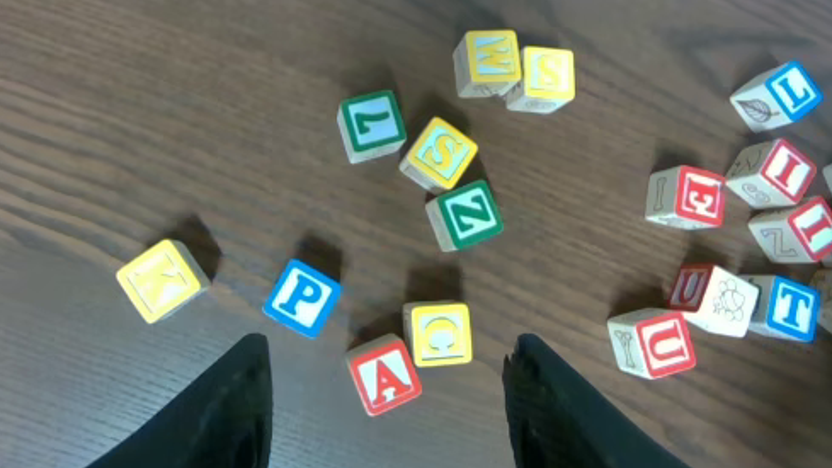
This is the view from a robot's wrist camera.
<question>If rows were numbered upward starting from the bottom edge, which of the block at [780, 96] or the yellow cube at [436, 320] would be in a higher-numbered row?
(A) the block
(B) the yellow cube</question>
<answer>(A)</answer>
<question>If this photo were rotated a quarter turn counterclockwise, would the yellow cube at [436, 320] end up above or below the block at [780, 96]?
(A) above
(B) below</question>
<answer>(B)</answer>
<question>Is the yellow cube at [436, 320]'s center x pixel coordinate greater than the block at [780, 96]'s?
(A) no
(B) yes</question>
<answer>(A)</answer>
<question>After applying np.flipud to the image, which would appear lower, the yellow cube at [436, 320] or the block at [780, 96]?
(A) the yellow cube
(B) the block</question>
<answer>(B)</answer>
